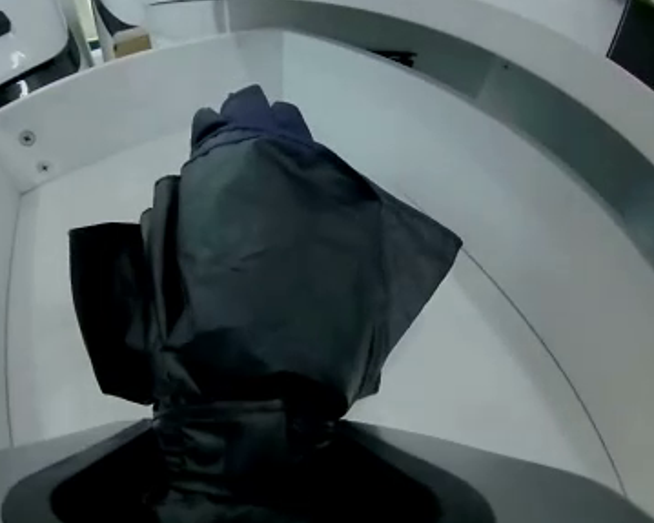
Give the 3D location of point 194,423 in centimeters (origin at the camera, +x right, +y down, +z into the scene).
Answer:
(-3.9, 5.1, 7.0)

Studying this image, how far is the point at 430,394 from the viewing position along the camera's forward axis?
156mm

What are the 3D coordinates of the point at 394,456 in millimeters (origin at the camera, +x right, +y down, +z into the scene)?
(23, 57, 74)

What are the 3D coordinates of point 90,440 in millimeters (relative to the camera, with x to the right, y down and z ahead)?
(-71, 57, 55)

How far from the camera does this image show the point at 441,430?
0.508 feet

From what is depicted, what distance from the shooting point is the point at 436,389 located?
159 millimetres

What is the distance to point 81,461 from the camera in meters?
0.04

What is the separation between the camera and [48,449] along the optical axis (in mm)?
44

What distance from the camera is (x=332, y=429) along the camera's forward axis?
0.09m

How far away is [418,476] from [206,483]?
6.4 centimetres

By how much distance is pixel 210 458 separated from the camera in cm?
6.9

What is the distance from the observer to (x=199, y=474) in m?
0.07

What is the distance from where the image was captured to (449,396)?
0.517 ft
